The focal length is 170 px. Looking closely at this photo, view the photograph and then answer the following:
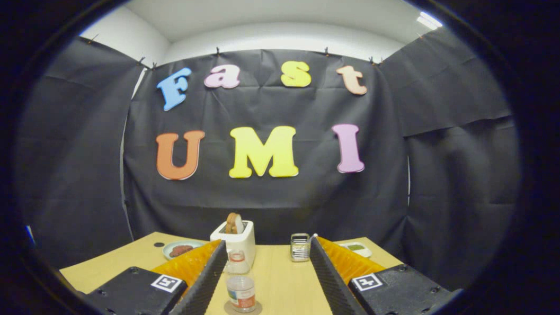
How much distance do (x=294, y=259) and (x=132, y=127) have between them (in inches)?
52.40

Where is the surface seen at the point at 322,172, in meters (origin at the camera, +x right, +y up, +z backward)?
(0.211, -0.084, -0.845)

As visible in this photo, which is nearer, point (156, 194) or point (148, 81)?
point (156, 194)

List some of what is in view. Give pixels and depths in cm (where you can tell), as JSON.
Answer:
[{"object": "plate", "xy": [180, 249], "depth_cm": 50.9}, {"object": "round coaster", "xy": [257, 311]}, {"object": "white toaster", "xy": [237, 242], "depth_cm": 43.1}, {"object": "bench", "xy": [289, 306]}, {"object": "small metal rack", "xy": [299, 246], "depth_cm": 54.3}]

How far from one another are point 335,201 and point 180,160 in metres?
0.89

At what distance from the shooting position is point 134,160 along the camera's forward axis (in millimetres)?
840

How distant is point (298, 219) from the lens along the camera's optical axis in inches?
31.45

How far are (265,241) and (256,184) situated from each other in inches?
13.41

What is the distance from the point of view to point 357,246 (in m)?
0.53

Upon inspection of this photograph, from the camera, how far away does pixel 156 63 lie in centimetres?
109.2

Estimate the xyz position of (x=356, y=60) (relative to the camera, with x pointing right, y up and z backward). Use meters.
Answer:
(0.591, 0.864, -1.032)

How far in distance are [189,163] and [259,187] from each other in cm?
42.9

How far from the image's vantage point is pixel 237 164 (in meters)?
0.88

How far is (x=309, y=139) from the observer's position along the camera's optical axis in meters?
0.90

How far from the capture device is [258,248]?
597mm

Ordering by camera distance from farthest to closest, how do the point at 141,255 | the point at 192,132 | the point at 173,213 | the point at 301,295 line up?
1. the point at 192,132
2. the point at 173,213
3. the point at 141,255
4. the point at 301,295

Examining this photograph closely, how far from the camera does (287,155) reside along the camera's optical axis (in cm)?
88.1

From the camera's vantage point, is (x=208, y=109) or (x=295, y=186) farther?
(x=208, y=109)
